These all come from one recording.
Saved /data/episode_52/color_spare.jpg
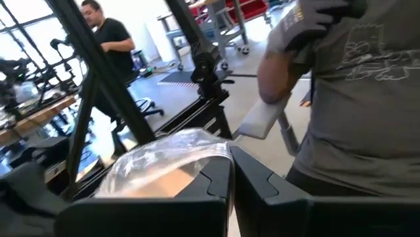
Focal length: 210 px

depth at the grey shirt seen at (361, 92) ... 49.0cm
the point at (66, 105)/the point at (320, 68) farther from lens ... the point at (66, 105)
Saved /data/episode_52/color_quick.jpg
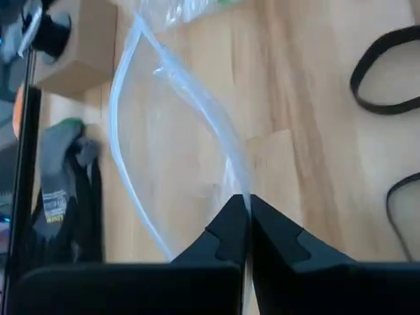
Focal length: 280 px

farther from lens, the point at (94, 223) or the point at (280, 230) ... the point at (94, 223)
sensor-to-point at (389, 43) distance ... 17.8cm
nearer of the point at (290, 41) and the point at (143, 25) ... the point at (290, 41)
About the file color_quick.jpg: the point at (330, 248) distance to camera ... 6.4cm
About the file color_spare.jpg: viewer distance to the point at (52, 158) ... 20.2cm
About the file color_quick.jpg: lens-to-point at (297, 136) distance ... 20.8cm
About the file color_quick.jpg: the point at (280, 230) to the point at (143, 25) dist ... 33.0cm
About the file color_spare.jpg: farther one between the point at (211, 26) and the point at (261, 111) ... the point at (211, 26)
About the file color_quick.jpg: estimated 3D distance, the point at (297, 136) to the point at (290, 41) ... 7.9cm
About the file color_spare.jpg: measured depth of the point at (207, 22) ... 314.2cm
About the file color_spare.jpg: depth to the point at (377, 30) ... 48.1cm
